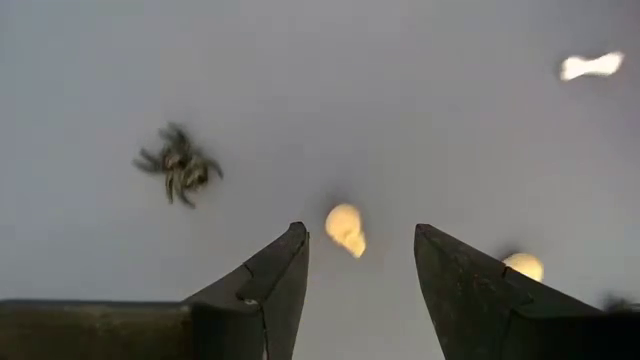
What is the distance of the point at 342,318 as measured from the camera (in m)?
0.167

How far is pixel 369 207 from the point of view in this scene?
156 millimetres

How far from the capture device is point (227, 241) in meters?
0.149

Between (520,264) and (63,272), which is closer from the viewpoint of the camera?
(63,272)

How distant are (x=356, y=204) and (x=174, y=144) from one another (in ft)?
0.279

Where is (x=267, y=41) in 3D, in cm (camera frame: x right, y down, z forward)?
(-2.3, -5.9, 13.4)

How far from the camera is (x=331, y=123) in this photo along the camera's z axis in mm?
145

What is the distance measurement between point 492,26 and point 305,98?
0.092m

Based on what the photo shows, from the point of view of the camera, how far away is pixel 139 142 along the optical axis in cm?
13.5

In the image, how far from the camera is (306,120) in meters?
0.143

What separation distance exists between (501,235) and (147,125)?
179 millimetres

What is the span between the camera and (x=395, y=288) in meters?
0.168

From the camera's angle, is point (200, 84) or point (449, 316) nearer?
point (449, 316)

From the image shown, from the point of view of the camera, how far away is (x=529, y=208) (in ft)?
0.557

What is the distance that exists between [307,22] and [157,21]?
60mm

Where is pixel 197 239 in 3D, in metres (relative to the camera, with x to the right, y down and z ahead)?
(-0.057, 0.026, 0.147)

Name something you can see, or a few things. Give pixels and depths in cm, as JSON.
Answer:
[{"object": "white bone", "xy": [590, 66], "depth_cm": 15.4}, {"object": "dark spider", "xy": [178, 170], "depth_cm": 13.6}]

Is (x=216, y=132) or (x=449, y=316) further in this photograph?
(x=216, y=132)
